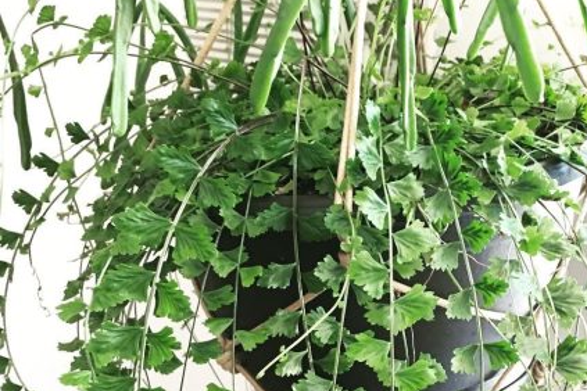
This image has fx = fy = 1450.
1. please estimate depth for the black planter
Answer in m. Number only.
0.858
2. i need the depth for the green leaf @ (404, 309)
Answer in m. Number only.
0.764
3. Depth reading at pixel (584, 122) in m? Number only.
0.923
